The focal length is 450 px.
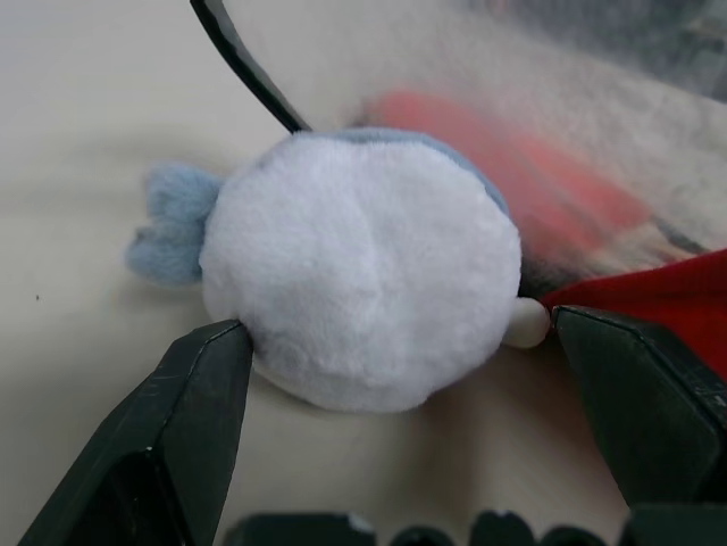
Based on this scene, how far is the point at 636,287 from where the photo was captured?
9.6 cm

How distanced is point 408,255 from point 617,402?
0.155 ft

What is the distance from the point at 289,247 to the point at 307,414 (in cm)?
5.1

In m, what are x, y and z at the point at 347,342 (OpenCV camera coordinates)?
(-0.003, 0.014, 0.091)

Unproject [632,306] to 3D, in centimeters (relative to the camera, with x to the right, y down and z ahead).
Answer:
(6.0, 0.7, 9.9)

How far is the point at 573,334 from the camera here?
98 mm

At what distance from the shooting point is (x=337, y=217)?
3.64 inches

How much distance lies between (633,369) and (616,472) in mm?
21

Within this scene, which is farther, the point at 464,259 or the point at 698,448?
the point at 464,259

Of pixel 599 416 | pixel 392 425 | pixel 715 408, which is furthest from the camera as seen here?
pixel 392 425

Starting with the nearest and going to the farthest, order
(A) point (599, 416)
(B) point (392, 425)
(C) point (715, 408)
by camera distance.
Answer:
1. (C) point (715, 408)
2. (A) point (599, 416)
3. (B) point (392, 425)

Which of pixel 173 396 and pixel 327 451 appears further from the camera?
pixel 327 451

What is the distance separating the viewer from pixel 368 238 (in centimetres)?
9.2

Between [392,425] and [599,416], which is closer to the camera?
[599,416]

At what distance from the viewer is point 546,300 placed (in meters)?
0.119

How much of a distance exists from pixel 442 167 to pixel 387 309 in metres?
0.032

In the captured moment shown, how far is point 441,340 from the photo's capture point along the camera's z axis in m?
0.096

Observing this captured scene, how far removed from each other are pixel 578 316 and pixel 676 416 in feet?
0.108

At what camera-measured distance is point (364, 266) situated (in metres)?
0.091

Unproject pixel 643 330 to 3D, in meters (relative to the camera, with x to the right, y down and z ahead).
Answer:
(0.049, 0.010, 0.077)

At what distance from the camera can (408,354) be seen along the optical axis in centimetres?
9.6

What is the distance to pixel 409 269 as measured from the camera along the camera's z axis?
9.3cm

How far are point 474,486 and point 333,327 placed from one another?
0.195 ft
